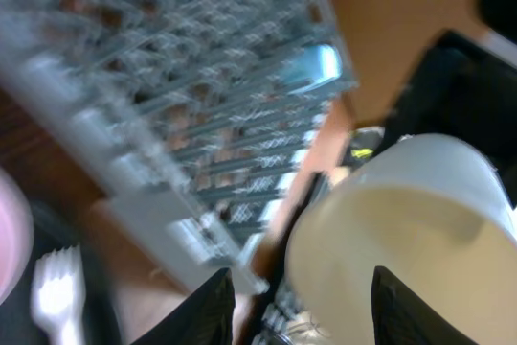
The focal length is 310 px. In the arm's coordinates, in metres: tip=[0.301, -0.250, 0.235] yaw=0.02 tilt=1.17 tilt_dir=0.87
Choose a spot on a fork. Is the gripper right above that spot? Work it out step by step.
Fork: at (58, 284)
Spot straight below the gripper: (17, 274)
Error right in the picture ~ 0.025 m
Error up in the picture ~ -0.007 m
Picture right, in the arm's axes = (cos(yaw), sin(yaw)) = (cos(0.02), sin(0.02)) = (1.000, 0.020)
Picture up, in the arm's axes = (-sin(yaw), cos(yaw)) = (-0.020, 1.000)
Move = error right * picture right + error up * picture up = 0.025 * (1.000, 0.020) + (-0.007) * (-0.020, 1.000) = (0.025, -0.007) m
Goal = tip + move = (0.301, -0.250) + (0.025, -0.007) = (0.326, -0.257) m
Length of the move = sqrt(0.025**2 + (-0.007)**2) = 0.026 m
Lined up (within 0.02 m)? 0.026 >= 0.02, so no
